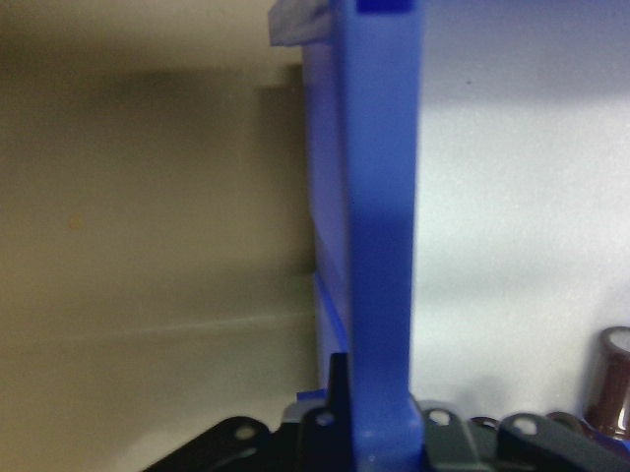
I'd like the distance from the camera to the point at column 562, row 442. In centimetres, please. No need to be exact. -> That's 10 cm.
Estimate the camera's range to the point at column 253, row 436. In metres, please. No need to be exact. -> 0.11 m from the camera.
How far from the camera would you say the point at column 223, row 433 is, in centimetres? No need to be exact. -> The camera is 11 cm from the point at column 223, row 433.
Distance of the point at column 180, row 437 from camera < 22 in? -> yep
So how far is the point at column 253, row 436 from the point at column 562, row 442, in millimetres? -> My estimate is 69 mm.
